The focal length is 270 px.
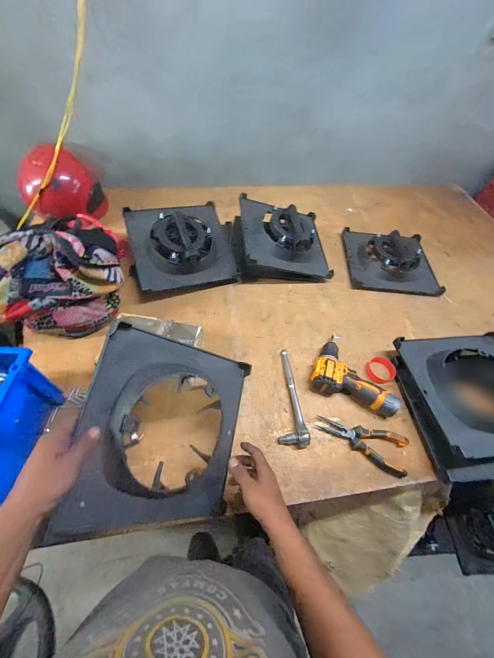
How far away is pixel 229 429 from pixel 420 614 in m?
1.426

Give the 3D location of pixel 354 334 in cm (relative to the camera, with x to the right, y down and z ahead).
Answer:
(31.5, 1.7, 79.3)

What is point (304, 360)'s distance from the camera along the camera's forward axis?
2.441 ft

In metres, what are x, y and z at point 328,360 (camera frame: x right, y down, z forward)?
(0.202, 0.080, 0.673)

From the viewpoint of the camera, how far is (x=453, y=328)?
31.59 inches

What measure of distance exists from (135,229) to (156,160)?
0.477m

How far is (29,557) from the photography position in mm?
892

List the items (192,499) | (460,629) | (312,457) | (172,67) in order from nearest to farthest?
(192,499), (312,457), (172,67), (460,629)

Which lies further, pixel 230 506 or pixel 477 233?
pixel 477 233

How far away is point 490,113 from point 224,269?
4.165 ft

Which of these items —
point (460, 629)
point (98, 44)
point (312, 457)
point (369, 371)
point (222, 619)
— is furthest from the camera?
point (460, 629)

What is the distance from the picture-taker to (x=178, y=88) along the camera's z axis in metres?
0.945

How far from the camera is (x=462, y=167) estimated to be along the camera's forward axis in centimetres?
126.6

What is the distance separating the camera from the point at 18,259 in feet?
1.920

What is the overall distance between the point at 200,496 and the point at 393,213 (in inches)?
50.03

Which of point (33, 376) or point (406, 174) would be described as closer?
point (33, 376)

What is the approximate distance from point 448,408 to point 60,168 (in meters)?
1.290

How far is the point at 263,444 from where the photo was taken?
60.2 cm

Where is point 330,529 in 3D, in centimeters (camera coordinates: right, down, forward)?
(24.5, 58.8, 79.3)

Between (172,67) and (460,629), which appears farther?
(460,629)

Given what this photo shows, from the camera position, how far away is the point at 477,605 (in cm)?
111.4

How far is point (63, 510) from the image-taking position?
14.18 inches

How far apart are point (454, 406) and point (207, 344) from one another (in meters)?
0.617
